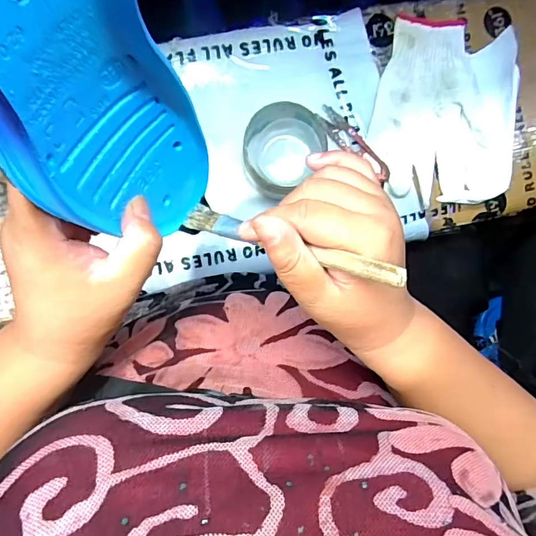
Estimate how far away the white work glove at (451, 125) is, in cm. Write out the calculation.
Endpoints: (425, 20), (426, 209)
True size ≈ 20.8 cm
Apparent size = √((426 - 425)² + (209 - 20)²) = 189 px
Focal length ≈ 430 px
Distance = focal length · true size / apparent size = 430 · 20.8 / 189 = 47.3 cm
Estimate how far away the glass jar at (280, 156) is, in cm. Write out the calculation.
Endpoints: (280, 101), (280, 200)
True size ≈ 10.0 cm
Apparent size = 200 - 101 = 99 px
Distance = focal length · true size / apparent size = 430 · 10.0 / 99 = 43.4 cm
